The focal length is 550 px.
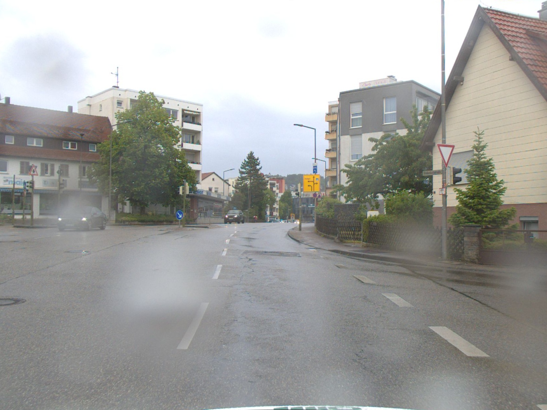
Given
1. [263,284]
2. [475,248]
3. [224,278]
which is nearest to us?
[263,284]

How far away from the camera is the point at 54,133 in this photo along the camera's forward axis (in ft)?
213

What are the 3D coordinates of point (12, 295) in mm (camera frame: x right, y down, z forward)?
(-4372, 1446, 9383)

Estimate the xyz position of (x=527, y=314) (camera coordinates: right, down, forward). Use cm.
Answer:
(380, 156, 817)

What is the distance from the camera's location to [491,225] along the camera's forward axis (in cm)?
1711

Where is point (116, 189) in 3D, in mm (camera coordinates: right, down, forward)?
(-16528, -1581, 58467)

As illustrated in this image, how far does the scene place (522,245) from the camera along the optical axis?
1688 centimetres

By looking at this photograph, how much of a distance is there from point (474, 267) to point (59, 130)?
61247mm

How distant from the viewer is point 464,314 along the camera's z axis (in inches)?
319

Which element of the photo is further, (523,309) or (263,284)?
(263,284)

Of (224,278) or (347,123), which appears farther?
(347,123)

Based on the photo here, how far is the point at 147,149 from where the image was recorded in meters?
62.8

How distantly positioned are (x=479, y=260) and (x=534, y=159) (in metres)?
5.17

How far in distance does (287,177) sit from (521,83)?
3000cm

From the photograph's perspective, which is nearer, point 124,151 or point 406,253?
point 406,253

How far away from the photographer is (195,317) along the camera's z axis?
770 cm

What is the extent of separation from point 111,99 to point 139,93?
11556mm

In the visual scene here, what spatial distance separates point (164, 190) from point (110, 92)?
19.1 m

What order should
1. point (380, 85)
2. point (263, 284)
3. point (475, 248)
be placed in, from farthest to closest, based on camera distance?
point (380, 85), point (475, 248), point (263, 284)

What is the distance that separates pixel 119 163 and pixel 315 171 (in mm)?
22483

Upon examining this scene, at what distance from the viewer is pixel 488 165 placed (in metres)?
18.0

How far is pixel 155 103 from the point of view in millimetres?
62029

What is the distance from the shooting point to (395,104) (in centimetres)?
4861
